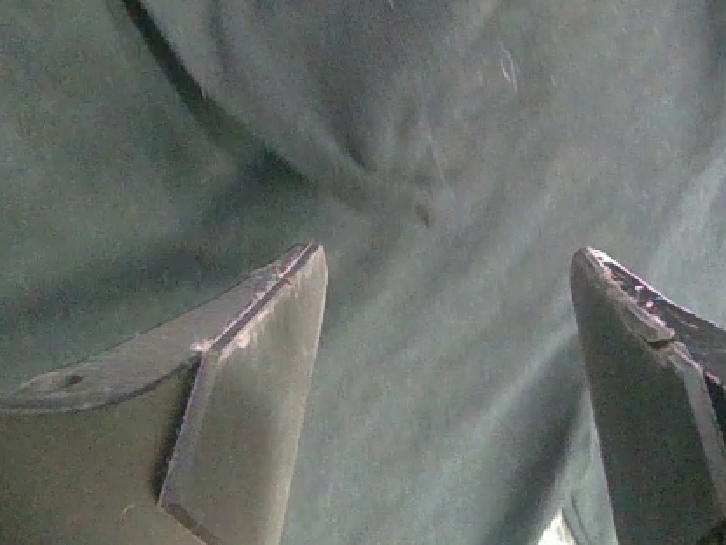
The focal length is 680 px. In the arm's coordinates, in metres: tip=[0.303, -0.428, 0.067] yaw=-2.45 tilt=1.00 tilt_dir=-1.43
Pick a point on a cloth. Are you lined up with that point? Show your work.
Cloth: pixel (362, 55)
Spot straight below the gripper: (331, 242)
Error right in the picture ≈ 0.003 m
Error up in the picture ≈ 0.051 m
Picture right, in the arm's axes = (cos(yaw), sin(yaw)) = (cos(-2.45), sin(-2.45)) = (-0.770, -0.638)
Picture up, in the arm's axes = (-sin(yaw), cos(yaw)) = (0.638, -0.770)
Move = error right × picture right + error up × picture up = 0.003 × (-0.770, -0.638) + 0.051 × (0.638, -0.770) = (0.030, -0.041) m
New position = tip + move = (0.303, -0.428) + (0.030, -0.041) = (0.333, -0.469) m
Length of the move = √(0.030² + (-0.041)²) = 0.051 m
Lined up (within 0.02 m)? 0.051 ≥ 0.02, so no
